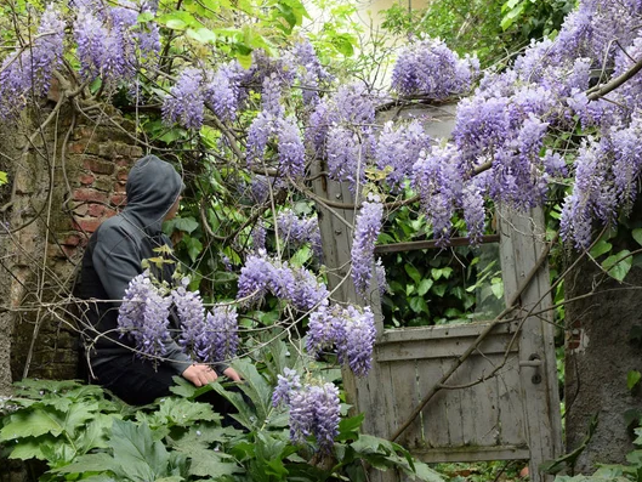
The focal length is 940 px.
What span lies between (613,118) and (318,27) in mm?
3774

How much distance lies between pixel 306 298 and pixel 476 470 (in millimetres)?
3038

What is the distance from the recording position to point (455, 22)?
22.2ft

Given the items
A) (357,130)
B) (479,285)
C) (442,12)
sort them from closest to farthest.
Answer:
(357,130) < (479,285) < (442,12)

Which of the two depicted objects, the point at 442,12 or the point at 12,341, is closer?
the point at 12,341

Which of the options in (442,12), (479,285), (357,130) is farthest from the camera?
(442,12)

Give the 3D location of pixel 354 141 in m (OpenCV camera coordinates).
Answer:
(0.15, -0.43, 4.06)

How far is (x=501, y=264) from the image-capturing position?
4.55 meters

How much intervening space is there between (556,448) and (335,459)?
110 cm

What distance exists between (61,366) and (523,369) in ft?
7.18

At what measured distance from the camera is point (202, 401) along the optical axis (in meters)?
4.02

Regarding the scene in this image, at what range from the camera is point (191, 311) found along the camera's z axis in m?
3.52

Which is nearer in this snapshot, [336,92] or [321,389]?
[321,389]

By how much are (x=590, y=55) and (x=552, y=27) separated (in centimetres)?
170

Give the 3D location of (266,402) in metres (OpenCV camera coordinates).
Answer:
(-0.22, 0.66, 3.87)

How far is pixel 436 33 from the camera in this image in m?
6.92

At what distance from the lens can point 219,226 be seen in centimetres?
503

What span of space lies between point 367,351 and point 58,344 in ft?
5.80

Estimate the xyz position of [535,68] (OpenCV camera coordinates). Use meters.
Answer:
(0.88, -0.71, 3.88)

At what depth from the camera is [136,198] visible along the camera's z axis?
13.3 ft

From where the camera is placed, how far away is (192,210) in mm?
4981

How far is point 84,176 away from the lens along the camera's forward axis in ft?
15.0

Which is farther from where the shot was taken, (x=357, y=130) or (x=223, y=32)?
(x=357, y=130)
